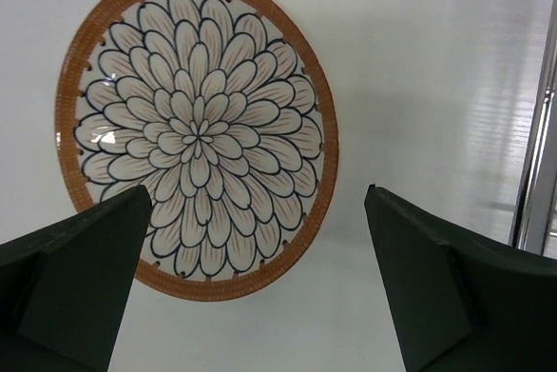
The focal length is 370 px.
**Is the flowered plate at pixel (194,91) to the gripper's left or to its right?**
left

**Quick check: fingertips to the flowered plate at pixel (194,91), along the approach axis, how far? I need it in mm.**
109 millimetres

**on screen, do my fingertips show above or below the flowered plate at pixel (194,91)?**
below

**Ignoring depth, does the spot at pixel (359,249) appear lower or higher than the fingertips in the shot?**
lower

